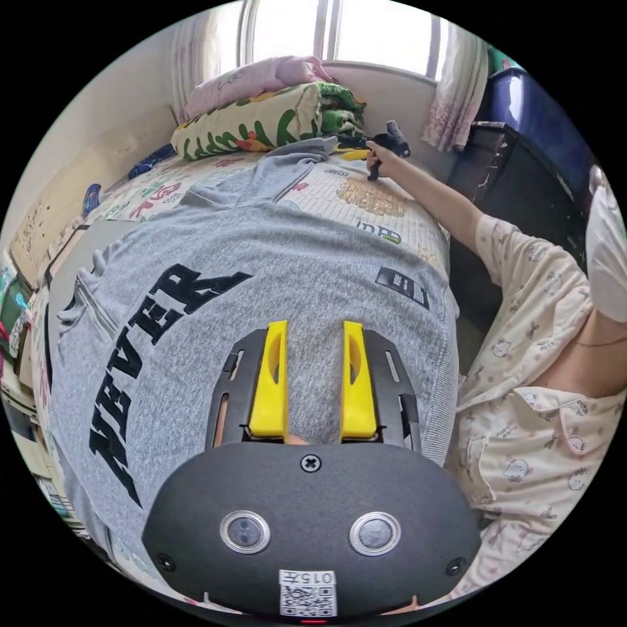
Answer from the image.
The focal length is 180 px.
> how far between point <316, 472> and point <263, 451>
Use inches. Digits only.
0.7
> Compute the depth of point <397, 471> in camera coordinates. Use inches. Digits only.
1.6
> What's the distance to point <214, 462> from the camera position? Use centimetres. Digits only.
4.2
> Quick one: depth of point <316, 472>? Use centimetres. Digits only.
4.3
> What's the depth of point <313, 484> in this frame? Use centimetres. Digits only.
4.0
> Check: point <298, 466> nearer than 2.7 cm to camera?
No
